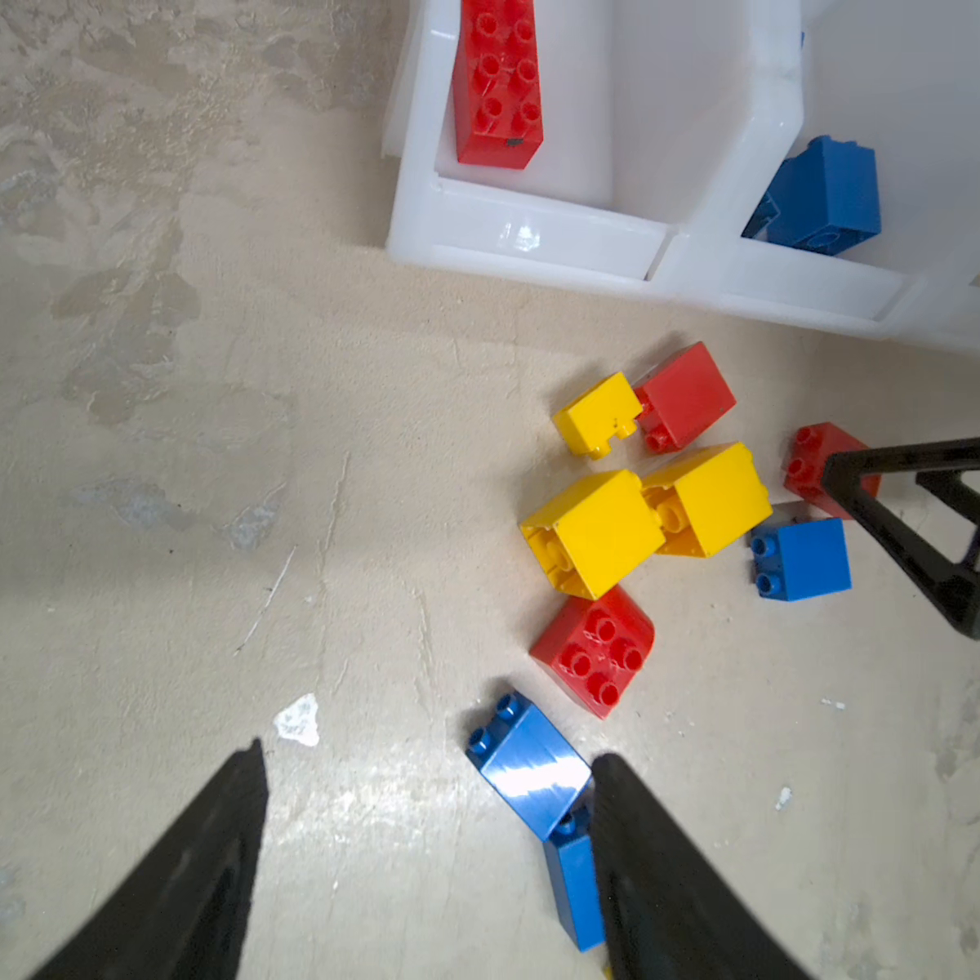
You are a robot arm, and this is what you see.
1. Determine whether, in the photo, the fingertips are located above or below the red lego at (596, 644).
below
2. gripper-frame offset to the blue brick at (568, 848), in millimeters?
right 56 millimeters; down 129 millimeters; forward 67 millimeters
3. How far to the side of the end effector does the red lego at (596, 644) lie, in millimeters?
right 69 millimeters
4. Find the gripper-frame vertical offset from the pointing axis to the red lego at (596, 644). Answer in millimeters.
down 67 millimeters
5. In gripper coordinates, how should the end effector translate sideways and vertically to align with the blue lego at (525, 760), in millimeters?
right 39 millimeters; down 98 millimeters
